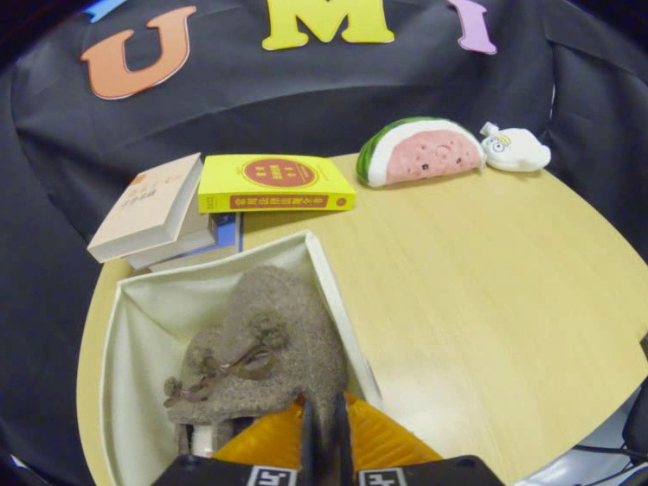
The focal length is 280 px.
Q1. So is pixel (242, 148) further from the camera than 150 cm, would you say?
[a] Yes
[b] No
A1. b

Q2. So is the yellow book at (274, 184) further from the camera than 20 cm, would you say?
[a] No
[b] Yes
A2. b

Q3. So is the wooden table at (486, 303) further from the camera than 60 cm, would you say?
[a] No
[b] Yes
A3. a

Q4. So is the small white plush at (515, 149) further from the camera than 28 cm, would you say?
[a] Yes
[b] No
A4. a

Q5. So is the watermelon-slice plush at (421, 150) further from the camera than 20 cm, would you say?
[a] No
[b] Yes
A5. b

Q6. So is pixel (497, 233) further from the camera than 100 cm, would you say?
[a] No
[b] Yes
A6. a

